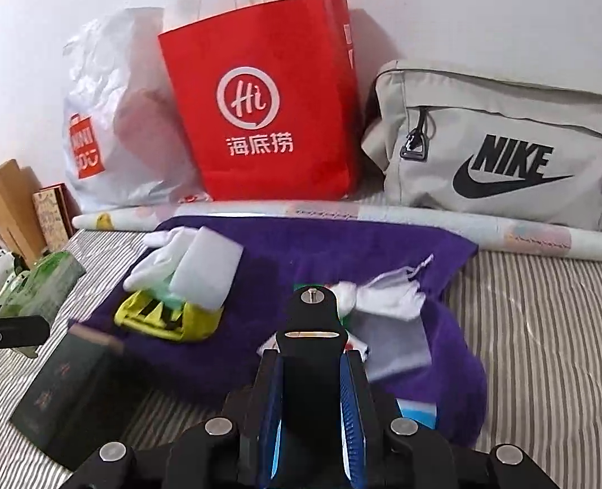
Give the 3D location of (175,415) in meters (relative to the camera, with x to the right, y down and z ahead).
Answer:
(-0.108, 0.142, 0.254)

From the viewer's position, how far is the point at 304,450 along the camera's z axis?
10.2 cm

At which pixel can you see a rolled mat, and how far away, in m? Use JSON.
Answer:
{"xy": [530, 232], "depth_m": 0.314}

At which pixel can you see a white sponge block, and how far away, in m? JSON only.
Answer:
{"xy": [209, 266], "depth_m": 0.308}

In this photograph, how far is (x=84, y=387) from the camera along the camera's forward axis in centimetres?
21.5

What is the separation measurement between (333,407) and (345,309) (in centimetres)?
16.7

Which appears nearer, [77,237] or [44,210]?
[77,237]

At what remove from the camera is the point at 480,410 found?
0.19 m

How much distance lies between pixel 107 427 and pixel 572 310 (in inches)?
17.40

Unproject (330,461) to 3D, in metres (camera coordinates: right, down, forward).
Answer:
(0.010, 0.072, 0.100)

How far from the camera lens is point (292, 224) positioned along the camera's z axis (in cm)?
38.9

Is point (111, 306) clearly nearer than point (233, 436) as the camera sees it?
No

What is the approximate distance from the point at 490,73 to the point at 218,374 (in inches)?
16.04

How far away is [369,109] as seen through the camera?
454 mm

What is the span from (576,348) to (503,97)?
0.27m

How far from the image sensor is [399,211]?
0.37 m

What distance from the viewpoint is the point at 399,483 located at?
0.201 ft

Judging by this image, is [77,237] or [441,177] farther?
[77,237]

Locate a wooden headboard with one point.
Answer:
[0,210]

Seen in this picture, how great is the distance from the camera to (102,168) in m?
0.46
